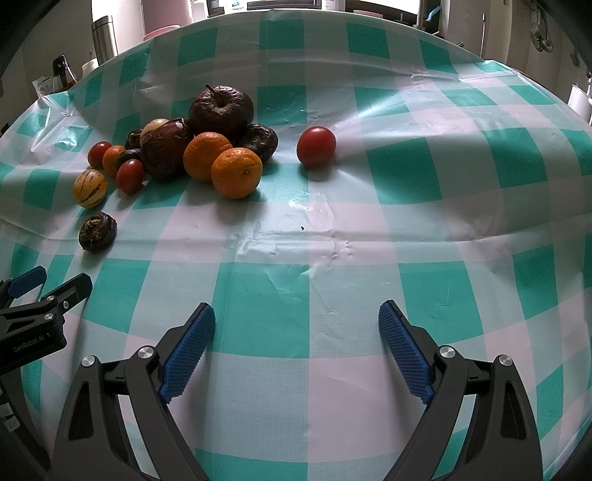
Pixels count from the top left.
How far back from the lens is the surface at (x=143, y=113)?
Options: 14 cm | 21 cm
21 cm
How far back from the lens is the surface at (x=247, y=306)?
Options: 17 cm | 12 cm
12 cm
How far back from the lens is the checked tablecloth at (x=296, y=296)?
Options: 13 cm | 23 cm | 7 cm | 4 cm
13 cm
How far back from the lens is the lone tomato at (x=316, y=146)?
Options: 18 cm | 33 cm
18 cm
